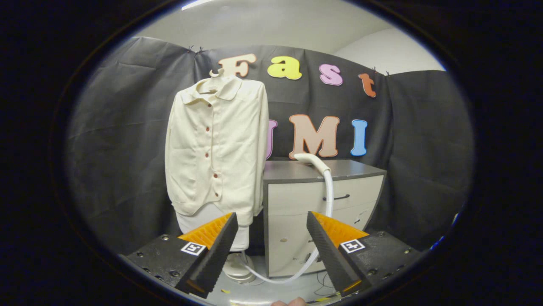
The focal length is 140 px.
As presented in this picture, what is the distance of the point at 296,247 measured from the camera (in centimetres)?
50.5

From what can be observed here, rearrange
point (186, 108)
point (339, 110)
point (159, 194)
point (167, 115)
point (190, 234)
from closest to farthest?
point (190, 234) → point (186, 108) → point (159, 194) → point (167, 115) → point (339, 110)

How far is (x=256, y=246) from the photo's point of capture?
0.650m

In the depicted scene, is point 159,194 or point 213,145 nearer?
point 213,145

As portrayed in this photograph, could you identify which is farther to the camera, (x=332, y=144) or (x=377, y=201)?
(x=332, y=144)

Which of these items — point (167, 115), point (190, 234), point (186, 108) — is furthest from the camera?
point (167, 115)

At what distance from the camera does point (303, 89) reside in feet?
2.626

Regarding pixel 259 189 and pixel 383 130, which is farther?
pixel 383 130

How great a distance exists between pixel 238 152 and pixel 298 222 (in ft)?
1.202

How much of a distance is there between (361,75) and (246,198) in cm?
135.2

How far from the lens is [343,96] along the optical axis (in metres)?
0.833

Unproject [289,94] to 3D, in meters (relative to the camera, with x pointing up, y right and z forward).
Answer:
(0.472, 0.091, 0.798)

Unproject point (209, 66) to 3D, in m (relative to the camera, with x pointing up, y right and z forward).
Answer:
(0.759, -0.468, 0.699)

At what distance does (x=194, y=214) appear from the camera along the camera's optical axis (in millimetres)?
436

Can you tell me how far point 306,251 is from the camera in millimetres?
518

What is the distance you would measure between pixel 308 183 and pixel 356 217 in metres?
0.366

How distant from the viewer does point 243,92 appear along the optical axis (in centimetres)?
44.1

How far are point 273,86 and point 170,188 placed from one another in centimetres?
86.2

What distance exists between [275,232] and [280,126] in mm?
664

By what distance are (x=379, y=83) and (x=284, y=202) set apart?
57.25 inches

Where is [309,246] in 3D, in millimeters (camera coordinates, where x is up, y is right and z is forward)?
(-474, 163, 511)

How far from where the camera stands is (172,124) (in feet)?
1.397

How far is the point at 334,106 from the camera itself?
0.840 meters
